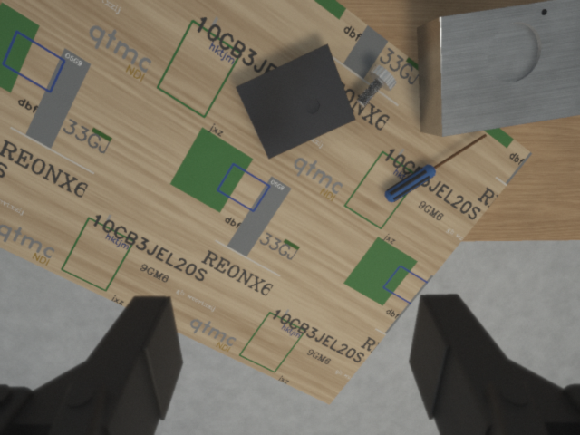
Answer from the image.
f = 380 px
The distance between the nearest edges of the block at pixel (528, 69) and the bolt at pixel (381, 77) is 3.1 cm.
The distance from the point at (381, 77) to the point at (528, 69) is 14.0 cm.
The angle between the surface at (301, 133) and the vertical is 90 degrees.
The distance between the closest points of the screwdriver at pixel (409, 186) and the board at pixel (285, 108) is 9.0 cm.
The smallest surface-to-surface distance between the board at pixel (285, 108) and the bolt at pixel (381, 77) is 0.9 cm.
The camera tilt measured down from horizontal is 72 degrees.
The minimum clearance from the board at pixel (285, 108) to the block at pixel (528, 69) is 7.6 cm.
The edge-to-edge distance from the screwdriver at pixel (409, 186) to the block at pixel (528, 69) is 1.2 cm.
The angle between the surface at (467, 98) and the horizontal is 0 degrees.
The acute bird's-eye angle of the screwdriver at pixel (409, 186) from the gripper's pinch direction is 33 degrees.
